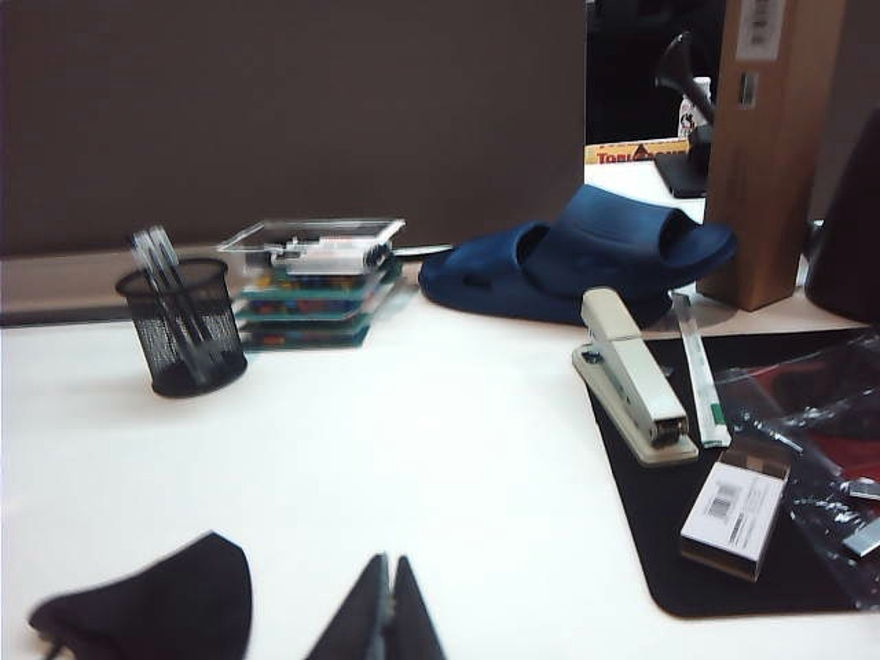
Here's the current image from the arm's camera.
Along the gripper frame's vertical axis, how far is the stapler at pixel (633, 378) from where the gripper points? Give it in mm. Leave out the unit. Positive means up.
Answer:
-166
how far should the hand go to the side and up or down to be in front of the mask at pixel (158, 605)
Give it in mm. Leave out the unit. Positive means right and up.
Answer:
(-148, -220)
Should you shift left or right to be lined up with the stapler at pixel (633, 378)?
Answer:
right
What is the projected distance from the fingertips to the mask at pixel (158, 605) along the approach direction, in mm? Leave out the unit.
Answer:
143
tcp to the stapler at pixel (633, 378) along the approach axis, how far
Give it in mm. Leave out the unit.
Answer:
279
